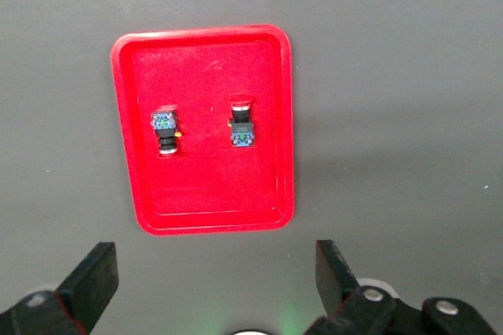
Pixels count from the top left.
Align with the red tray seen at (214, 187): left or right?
left
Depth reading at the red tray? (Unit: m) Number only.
0.585
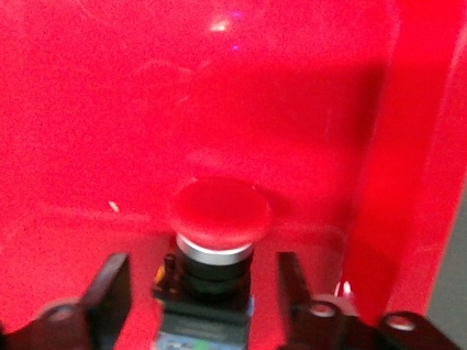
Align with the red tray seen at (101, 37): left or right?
left
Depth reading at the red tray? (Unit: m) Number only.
0.155
